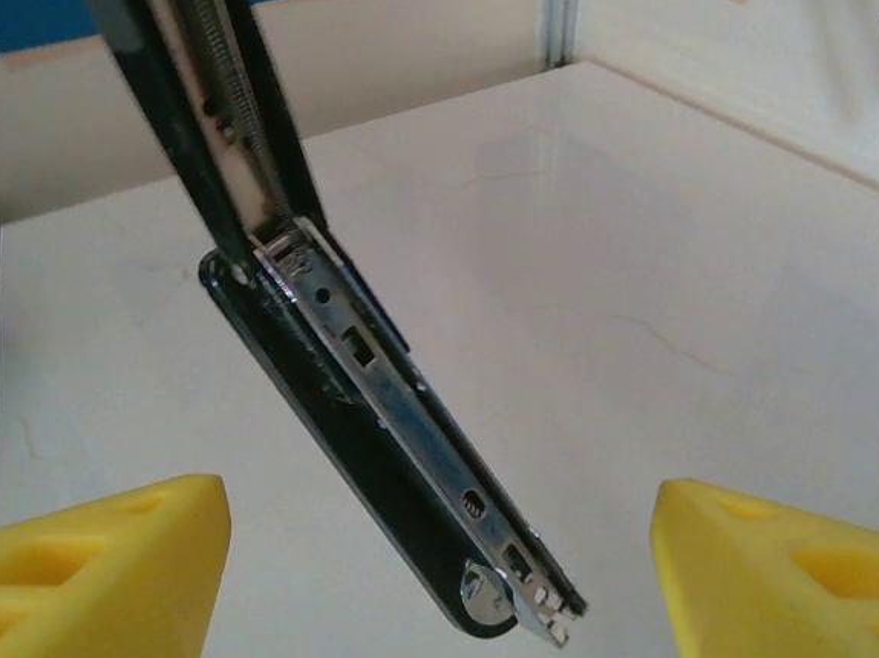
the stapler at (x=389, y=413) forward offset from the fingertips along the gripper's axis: 2.0 inches
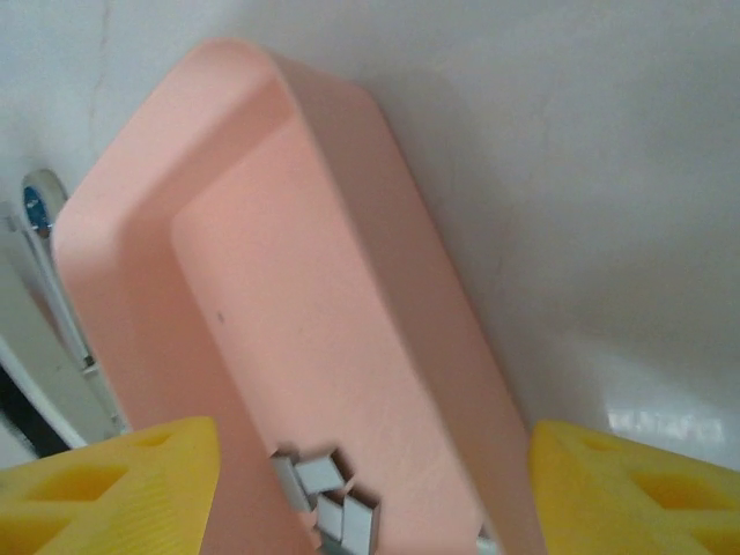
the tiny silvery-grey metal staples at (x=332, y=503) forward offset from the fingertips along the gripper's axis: 2.1 inches
